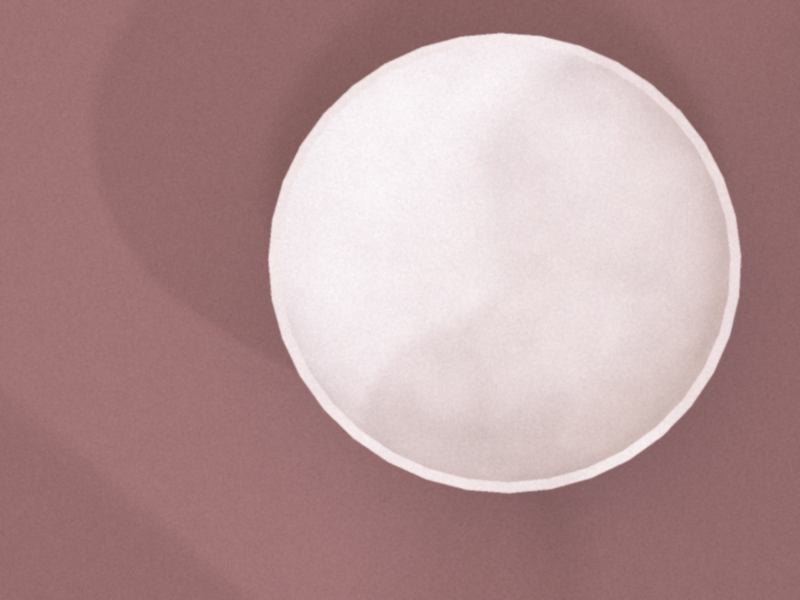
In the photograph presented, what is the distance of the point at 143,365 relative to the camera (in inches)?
27.30

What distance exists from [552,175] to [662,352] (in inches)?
2.61

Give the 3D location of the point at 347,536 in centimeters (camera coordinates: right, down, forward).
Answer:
(-1.6, 7.1, 68.2)

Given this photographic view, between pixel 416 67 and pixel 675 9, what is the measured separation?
0.092 metres

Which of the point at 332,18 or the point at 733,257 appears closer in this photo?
the point at 733,257

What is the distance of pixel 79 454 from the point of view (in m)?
0.688

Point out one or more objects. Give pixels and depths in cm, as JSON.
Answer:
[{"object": "bowl", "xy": [504, 263], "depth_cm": 69.6}]

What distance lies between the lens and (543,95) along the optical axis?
69.4cm

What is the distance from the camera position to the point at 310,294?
679 mm

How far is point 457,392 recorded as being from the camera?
2.256 ft

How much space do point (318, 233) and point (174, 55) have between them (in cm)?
7.9

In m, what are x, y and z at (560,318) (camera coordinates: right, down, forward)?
(0.049, 0.006, 0.692)

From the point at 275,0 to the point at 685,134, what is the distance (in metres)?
0.139

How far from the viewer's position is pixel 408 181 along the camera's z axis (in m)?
0.699

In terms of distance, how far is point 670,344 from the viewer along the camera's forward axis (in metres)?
0.680

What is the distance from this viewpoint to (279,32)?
0.716m
